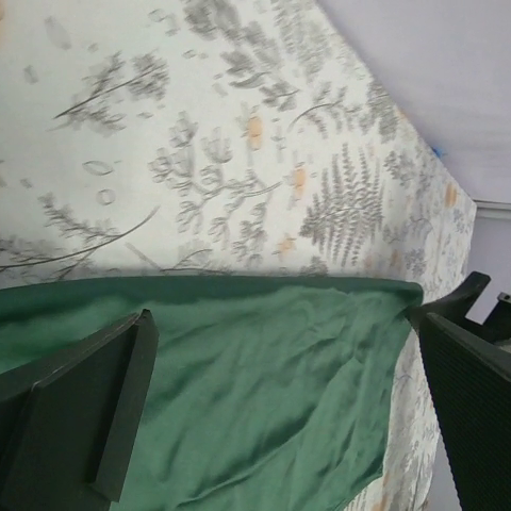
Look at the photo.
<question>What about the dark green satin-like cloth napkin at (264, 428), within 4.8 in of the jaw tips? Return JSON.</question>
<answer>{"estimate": false}</answer>
